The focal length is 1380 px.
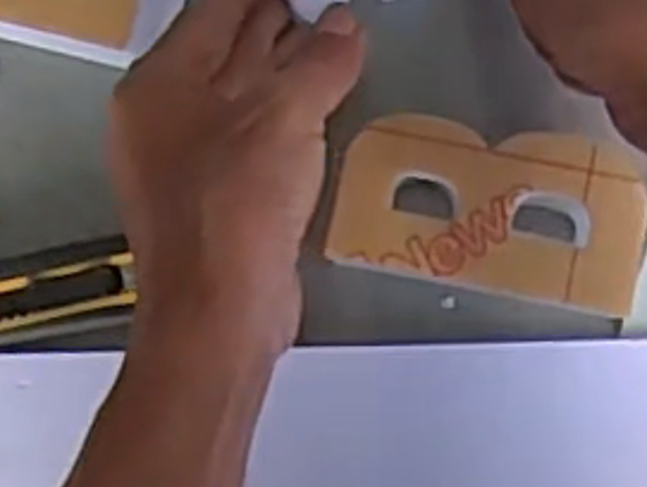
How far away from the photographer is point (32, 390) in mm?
521

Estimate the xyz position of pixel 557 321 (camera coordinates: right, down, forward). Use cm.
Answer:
(8.8, 2.9, 51.9)

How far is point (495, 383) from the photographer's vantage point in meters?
0.522

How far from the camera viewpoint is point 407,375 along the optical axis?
524 mm

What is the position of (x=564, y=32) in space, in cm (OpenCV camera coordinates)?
(7.4, -6.5, 41.9)

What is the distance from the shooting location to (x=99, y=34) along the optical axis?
49.5 centimetres

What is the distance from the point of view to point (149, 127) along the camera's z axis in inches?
16.66

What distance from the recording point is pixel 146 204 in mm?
420

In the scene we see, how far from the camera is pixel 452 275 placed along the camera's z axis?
0.485 metres

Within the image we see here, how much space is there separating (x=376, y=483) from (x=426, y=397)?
0.037 meters

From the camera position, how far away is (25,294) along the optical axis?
52.0 centimetres

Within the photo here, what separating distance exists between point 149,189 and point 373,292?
0.425 ft

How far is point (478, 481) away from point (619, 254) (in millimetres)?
104

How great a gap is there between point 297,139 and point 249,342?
0.063 m

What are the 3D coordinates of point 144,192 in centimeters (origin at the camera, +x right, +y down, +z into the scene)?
(-5.4, -1.6, 42.1)

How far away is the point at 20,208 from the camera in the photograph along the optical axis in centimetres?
54.7
